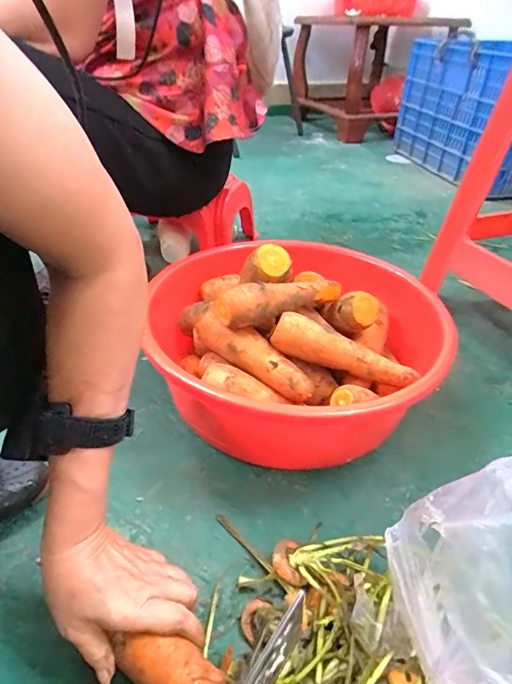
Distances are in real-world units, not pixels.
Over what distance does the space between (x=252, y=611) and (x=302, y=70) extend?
8.267 ft

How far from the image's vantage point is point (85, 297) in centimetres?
27.0

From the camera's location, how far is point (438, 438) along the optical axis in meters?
0.551

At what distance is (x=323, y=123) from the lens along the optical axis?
200.1cm

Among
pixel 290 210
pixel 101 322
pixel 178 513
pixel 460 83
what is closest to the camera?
pixel 101 322

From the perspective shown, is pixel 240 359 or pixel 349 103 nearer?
pixel 240 359

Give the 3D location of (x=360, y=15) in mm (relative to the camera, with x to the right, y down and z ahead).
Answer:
(417, -1297, 1709)

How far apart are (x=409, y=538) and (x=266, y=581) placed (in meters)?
0.159

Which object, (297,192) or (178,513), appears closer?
(178,513)

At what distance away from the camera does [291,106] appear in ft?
6.805

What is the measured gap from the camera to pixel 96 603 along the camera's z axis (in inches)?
11.76

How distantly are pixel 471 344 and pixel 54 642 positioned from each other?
2.202 feet

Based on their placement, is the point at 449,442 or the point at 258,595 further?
the point at 449,442

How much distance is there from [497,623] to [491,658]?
0.018 m

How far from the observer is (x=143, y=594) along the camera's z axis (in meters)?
0.317

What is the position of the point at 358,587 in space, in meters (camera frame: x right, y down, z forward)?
(0.084, 0.202, 0.353)

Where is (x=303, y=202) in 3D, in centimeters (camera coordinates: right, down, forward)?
(13.8, -40.5, 124.5)

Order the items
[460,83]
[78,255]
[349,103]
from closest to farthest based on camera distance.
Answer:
[78,255], [460,83], [349,103]

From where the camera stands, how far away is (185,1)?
60.6 centimetres

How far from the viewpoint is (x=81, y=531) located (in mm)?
306

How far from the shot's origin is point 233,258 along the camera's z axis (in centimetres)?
69.3

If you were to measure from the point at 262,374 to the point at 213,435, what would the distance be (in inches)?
3.62

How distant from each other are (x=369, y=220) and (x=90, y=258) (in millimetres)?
998
